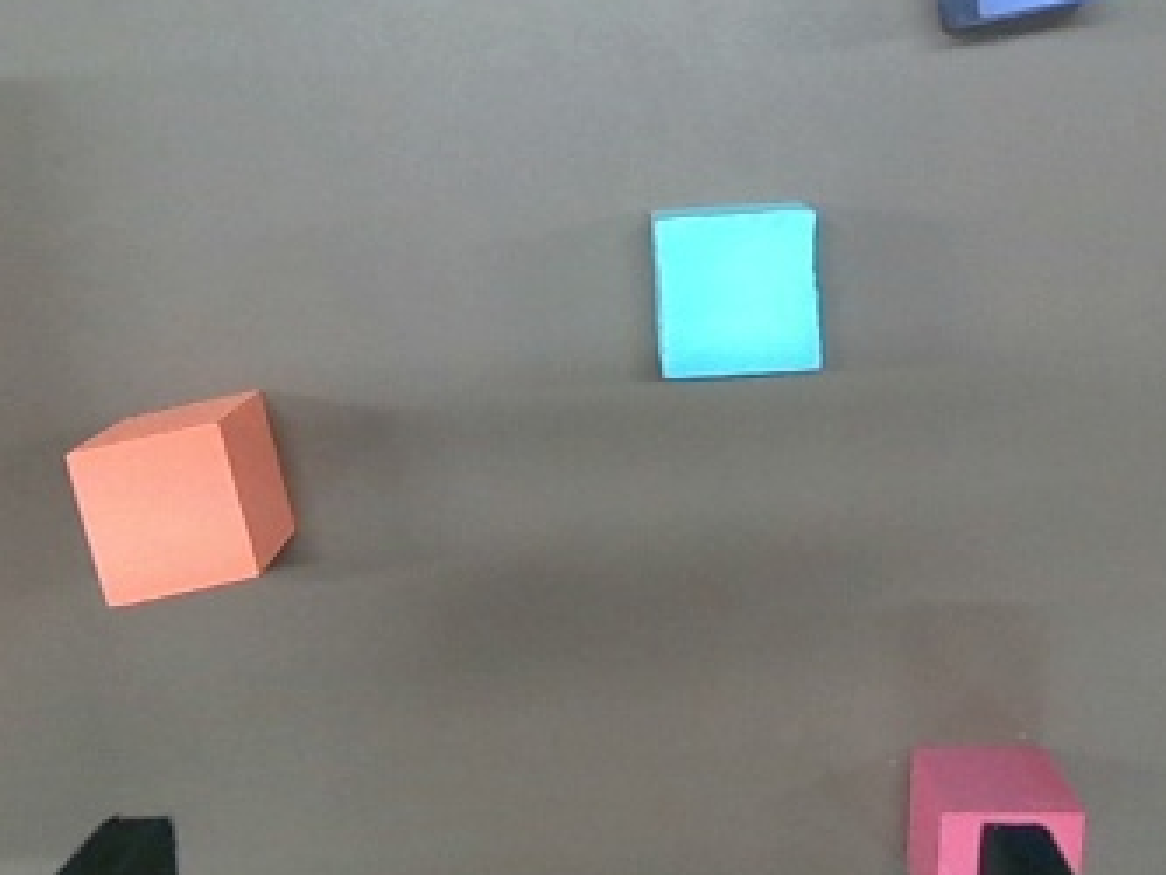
- Slicing the image top to bottom at a point between the blue block at <740, 299> and the orange foam cube at <180, 484>, would the orange foam cube at <180, 484> be in the right or left half? Format: JSON
- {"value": "left"}
- If a tool sweeps the orange foam cube at <180, 484> rightward in the camera image, does the orange foam cube at <180, 484> get closer to the blue block at <740, 299>? Format: JSON
- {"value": "yes"}
